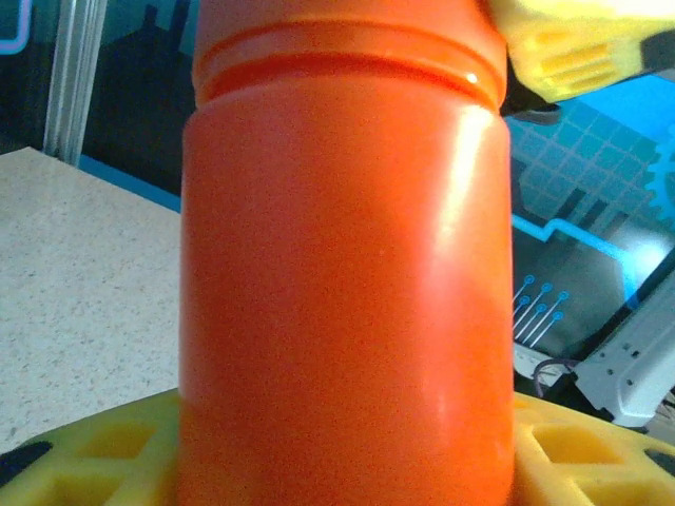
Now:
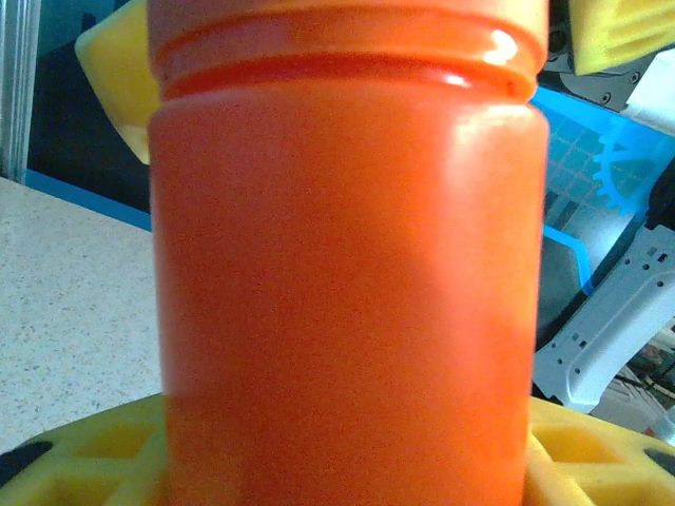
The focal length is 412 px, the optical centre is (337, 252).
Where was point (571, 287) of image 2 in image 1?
[614, 300]
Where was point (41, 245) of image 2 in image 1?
[94, 226]
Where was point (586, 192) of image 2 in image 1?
[638, 202]
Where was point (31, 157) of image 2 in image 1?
[86, 143]
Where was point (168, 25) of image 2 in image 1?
moved
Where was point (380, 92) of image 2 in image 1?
moved
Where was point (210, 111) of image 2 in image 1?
moved
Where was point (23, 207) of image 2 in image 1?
[78, 189]
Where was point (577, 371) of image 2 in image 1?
[629, 382]
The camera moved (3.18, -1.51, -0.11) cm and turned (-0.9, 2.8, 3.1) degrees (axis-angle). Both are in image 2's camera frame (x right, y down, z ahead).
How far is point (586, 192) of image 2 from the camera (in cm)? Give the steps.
Same point in image 1: (638, 202)
Lens distortion: small
Without the rotation = (638, 202) rotated by (0.9, -2.8, -3.1) degrees = (606, 182)
Disparity in x = 606 - 586 = 20 px
Pixels from centre = 606 - 337 = 269 px
Depth = (focal length × move right - pixels from centre × move ahead) / disparity = (412 × 3.18 - 269 × (-0.11)) / 20 = (1310.16 - (-29.59)) / 20 = 1339.75 / 20 = 67.0 cm
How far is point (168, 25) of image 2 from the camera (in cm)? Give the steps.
Same point in image 1: it moved, so can't triangulate
Estimated depth ≈ 4.8 cm
